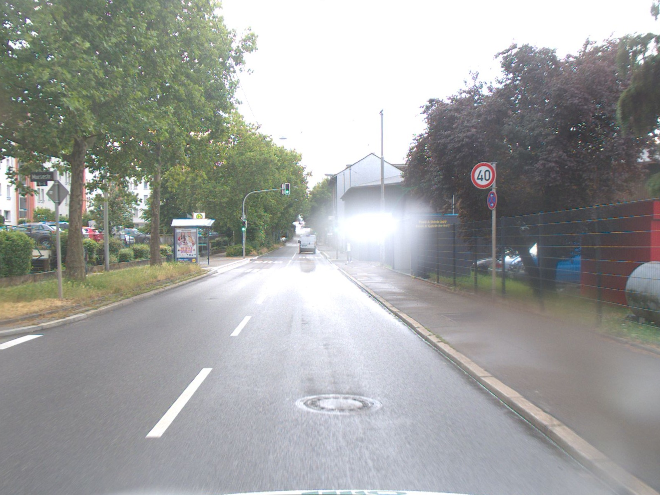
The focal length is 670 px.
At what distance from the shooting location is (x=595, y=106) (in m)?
14.8

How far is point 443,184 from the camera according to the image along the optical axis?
1913 cm

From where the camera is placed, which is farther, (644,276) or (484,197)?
(484,197)

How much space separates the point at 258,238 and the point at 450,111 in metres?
55.9

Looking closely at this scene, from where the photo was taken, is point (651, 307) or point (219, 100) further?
point (219, 100)

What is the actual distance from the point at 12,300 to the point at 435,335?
9489 mm

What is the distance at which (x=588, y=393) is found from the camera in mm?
6421

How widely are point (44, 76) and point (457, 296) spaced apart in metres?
10.9

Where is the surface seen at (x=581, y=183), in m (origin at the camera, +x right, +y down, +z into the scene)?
(6.01, -1.46, 16.02)

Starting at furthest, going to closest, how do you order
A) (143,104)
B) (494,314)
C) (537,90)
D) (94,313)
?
(143,104) → (537,90) → (94,313) → (494,314)

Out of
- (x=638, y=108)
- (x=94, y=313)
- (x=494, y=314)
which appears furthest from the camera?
(x=94, y=313)

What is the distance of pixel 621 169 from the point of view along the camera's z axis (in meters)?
15.8

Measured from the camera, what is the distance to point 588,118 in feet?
49.9

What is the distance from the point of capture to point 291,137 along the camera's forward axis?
3750 cm

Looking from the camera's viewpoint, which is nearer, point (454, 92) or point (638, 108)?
point (638, 108)

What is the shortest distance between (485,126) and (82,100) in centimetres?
924

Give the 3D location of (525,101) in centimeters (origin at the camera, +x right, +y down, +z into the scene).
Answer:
(496, -353, 1692)

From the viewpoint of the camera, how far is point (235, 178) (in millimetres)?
69442

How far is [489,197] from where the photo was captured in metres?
18.2

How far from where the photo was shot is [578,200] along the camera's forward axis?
15.4 meters

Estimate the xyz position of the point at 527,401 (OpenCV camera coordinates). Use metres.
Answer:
(1.86, 1.38, 6.31)

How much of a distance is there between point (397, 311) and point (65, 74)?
863 centimetres

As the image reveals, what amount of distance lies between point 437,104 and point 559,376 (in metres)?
11.3
